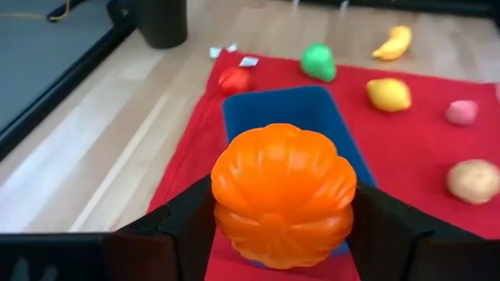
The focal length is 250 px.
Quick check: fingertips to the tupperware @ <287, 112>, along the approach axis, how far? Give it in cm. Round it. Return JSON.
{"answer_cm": 22}
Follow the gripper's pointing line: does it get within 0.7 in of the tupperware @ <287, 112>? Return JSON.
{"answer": false}
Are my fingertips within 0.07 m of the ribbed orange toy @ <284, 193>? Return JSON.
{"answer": true}
